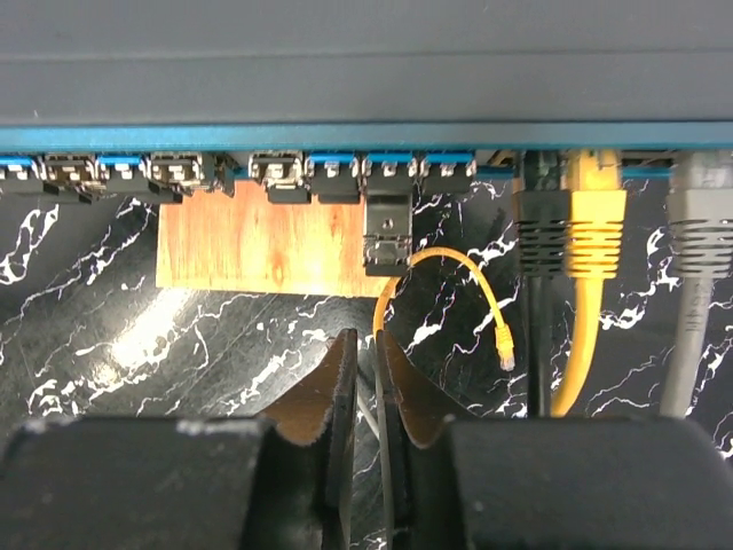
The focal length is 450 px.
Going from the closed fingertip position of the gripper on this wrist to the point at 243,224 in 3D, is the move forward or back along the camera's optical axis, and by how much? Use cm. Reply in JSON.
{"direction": "forward", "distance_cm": 26.4}

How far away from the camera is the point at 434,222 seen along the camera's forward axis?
0.42 meters

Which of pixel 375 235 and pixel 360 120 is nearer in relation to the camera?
pixel 360 120

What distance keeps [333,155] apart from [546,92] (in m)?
0.05

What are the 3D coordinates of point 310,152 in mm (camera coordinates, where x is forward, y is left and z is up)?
(112, 15, 32)

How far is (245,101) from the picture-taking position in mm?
105

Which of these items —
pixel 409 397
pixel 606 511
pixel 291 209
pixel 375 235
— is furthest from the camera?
pixel 291 209

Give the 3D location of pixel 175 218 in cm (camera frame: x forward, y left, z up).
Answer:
(41.4, 18.1, 5.7)

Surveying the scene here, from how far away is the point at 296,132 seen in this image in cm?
10.5

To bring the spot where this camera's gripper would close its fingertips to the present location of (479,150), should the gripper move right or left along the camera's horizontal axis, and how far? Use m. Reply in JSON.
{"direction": "right", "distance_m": 0.030}

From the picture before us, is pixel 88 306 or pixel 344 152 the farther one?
pixel 88 306

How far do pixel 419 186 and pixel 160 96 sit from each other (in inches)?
2.63

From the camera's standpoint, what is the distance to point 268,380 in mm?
424

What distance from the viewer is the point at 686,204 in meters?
0.11

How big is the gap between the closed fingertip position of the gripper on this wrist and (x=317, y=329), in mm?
281

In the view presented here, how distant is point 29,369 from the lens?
42.8 cm

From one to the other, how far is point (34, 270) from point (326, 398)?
1.488 feet

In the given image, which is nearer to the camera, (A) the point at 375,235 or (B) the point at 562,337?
(A) the point at 375,235

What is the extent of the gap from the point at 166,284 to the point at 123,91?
339 mm

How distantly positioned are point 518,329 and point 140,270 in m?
0.36

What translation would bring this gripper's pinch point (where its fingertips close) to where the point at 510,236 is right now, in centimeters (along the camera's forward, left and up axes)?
(27.5, -13.3, 6.0)

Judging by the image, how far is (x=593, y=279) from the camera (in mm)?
116

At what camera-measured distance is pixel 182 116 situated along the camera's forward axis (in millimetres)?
106

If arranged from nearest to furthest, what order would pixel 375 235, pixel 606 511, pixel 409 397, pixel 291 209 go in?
pixel 606 511
pixel 409 397
pixel 375 235
pixel 291 209

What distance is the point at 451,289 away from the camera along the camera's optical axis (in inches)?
16.68

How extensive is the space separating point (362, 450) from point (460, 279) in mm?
187

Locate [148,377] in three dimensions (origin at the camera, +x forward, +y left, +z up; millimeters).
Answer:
(427, 213, -93)
